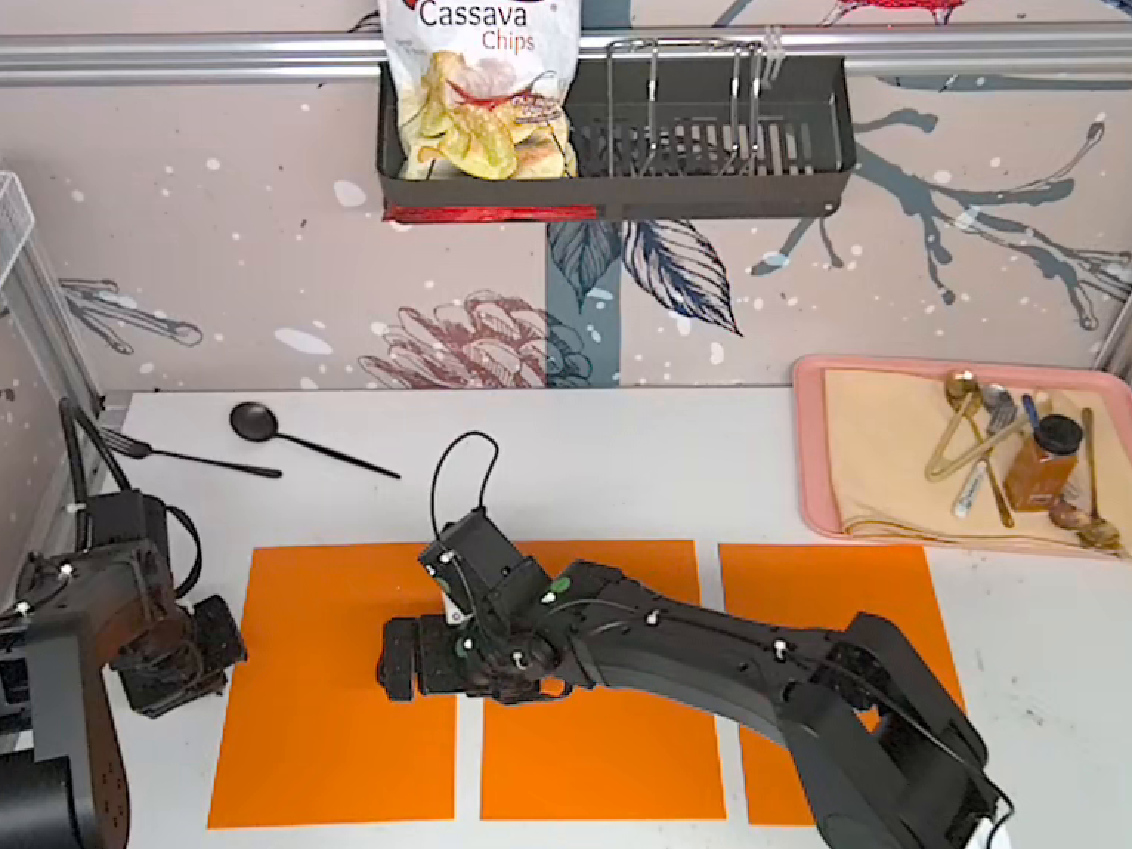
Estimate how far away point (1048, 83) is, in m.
1.022
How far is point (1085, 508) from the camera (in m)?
1.109
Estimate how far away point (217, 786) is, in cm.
94.2
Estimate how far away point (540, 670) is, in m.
0.735
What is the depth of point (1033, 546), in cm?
106.8
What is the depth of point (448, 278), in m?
1.178
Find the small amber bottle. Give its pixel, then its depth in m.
(1039, 472), 1.069 m
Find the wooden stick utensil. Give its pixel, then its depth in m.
(1092, 511), 1.106 m
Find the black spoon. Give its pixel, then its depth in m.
(253, 420), 1.187 m
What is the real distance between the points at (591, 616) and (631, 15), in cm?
56.9
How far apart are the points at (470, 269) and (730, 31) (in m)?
0.377
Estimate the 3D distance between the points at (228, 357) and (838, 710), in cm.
88.5
